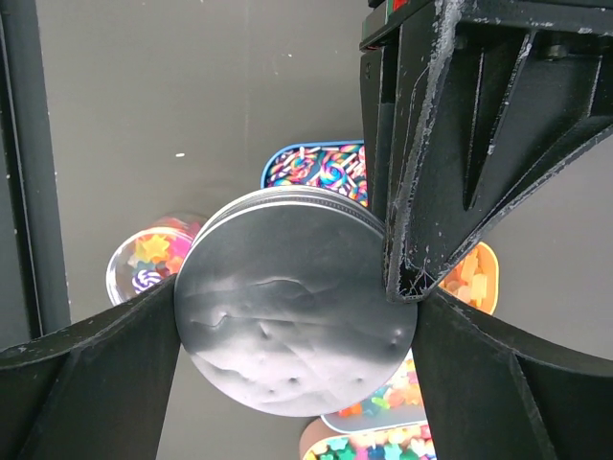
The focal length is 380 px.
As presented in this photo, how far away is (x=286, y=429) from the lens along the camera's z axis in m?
0.440

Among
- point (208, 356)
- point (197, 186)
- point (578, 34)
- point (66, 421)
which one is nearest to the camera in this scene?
point (66, 421)

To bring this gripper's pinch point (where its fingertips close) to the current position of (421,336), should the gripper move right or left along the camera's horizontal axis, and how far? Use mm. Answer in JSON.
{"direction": "right", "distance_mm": 33}

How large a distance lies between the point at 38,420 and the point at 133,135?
357 mm

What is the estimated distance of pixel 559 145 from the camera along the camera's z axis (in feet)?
0.357

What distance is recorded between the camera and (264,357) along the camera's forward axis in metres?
0.127

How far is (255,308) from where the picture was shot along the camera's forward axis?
12.0 centimetres

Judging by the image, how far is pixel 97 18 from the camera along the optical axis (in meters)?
0.336

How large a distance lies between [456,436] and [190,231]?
0.302 m

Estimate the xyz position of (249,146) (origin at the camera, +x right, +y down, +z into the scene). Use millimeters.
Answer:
(-56, -86, 372)

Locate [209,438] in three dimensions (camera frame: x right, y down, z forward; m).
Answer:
(-0.112, 0.237, 0.431)

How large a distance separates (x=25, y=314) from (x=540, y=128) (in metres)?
0.461

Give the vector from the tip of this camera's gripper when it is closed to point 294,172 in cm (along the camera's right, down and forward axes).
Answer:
(-0.8, -7.8, 21.4)

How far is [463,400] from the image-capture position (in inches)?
2.64

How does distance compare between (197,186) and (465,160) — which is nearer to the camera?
(465,160)

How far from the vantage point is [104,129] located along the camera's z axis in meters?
0.355

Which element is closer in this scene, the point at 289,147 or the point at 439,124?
the point at 439,124

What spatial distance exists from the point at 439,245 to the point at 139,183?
0.331 metres

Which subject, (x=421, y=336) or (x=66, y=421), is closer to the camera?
(x=66, y=421)

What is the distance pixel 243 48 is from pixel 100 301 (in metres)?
0.293

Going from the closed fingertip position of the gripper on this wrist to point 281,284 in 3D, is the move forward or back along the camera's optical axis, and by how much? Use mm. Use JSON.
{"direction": "back", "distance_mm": 32}

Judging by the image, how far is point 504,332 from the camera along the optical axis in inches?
3.52

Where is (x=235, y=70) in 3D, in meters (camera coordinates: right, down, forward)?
(-0.068, -0.156, 0.357)

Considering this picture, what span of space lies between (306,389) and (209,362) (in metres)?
0.036

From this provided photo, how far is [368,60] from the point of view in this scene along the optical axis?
12.7 centimetres

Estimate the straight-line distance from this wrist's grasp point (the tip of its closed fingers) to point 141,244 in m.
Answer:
0.216

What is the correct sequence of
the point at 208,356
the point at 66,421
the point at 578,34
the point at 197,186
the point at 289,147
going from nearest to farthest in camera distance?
the point at 66,421 < the point at 578,34 < the point at 208,356 < the point at 289,147 < the point at 197,186
